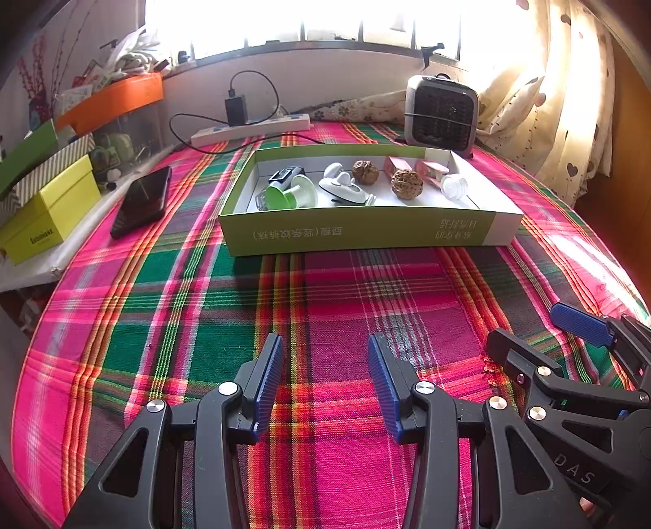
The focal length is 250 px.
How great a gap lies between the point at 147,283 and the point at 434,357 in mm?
206

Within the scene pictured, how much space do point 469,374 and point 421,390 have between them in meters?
0.061

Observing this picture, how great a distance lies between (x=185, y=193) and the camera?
265 millimetres

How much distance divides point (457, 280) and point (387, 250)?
5.6 cm

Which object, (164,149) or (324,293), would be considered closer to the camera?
(324,293)

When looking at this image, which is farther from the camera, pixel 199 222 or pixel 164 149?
pixel 164 149

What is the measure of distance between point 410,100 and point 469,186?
0.612 feet

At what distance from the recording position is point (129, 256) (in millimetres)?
186

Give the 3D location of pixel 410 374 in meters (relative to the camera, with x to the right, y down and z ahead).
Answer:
(0.031, 0.035, 0.082)

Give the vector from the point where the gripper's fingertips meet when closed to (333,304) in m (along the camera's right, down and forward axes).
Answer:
(0.005, -0.018, 0.016)

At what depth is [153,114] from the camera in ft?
1.350

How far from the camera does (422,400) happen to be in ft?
0.226

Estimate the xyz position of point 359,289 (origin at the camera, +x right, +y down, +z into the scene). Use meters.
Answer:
(0.022, 0.008, 0.155)

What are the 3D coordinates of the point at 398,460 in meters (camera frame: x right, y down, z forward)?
(0.032, 0.081, 0.085)

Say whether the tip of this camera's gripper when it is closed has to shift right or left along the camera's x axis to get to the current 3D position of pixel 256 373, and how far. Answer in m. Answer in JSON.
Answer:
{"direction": "left", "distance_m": 0.024}

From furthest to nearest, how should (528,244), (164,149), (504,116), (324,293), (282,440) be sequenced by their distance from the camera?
(164,149), (504,116), (528,244), (324,293), (282,440)

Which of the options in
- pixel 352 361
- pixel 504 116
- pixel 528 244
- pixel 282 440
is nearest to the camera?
pixel 282 440

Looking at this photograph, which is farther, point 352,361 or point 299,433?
point 352,361

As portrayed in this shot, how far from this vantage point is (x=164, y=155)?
448 mm

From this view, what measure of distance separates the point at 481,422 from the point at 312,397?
76mm

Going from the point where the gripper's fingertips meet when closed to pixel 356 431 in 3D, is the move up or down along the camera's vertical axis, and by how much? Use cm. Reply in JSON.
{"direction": "down", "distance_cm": 3.5}

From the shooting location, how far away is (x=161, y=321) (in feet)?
0.455

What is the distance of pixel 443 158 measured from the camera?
0.265 meters

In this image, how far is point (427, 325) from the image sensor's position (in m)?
0.134

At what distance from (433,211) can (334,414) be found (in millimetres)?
138

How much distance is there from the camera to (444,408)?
6.4 centimetres

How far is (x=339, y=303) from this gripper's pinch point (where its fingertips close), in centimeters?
2.7
